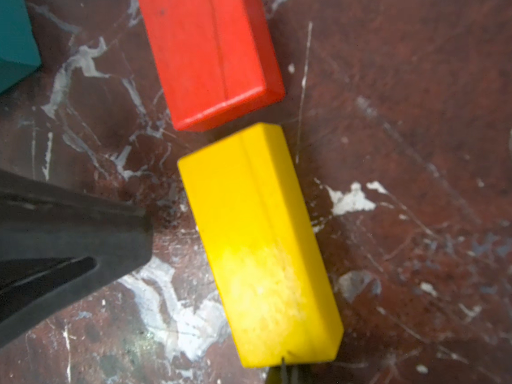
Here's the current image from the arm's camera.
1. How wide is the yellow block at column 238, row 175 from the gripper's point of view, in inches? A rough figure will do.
1 in
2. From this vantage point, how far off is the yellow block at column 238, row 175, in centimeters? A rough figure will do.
8 cm
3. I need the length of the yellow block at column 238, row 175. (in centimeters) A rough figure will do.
6 cm
